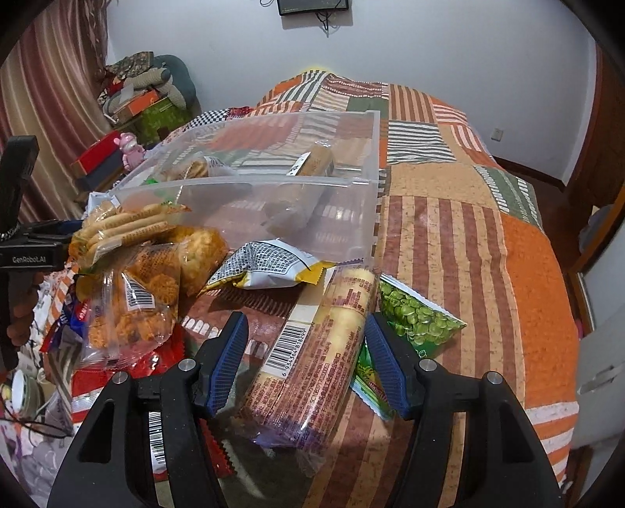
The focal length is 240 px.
The distance between the lens and the spot at [258, 110] is 55 cm.
The distance between the lens and the long cookie roll located at [313, 352] is 10 cm.
The distance between the lens and the spot at [146, 135] is 118 cm.
The distance between the lens and the spot at [484, 104] is 99 cm.
The distance between the lens and the spot at [368, 74] is 111 cm.
